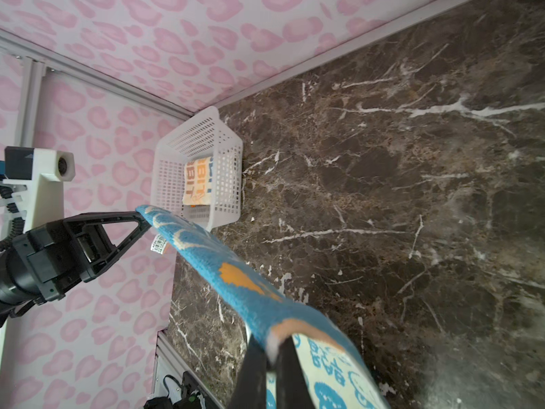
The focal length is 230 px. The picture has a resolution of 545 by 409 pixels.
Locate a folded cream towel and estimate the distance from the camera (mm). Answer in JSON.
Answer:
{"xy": [197, 181], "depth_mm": 661}

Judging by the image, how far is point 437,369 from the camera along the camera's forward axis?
0.895 feet

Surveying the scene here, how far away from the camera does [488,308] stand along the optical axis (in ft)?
0.815

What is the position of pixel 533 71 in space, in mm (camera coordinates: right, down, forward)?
(273, -131, 243)

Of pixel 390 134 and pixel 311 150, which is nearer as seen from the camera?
pixel 390 134

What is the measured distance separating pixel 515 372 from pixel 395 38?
1.341 feet

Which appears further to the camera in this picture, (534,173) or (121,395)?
(121,395)

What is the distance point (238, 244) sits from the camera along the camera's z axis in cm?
54.8

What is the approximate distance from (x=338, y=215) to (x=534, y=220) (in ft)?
0.702

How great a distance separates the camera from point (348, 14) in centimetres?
36.8

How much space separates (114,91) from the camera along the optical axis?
66.4 cm

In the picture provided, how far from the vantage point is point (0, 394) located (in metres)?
0.550

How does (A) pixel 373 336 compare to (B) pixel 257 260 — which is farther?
(B) pixel 257 260

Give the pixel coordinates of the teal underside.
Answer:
[227, 269]

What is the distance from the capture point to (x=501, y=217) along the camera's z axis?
24.9cm

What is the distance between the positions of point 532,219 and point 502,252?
40 mm

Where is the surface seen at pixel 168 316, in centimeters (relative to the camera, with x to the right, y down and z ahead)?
(-38.4, 38.5, 83.6)

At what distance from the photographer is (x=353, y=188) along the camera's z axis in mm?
366

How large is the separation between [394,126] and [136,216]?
0.361 metres
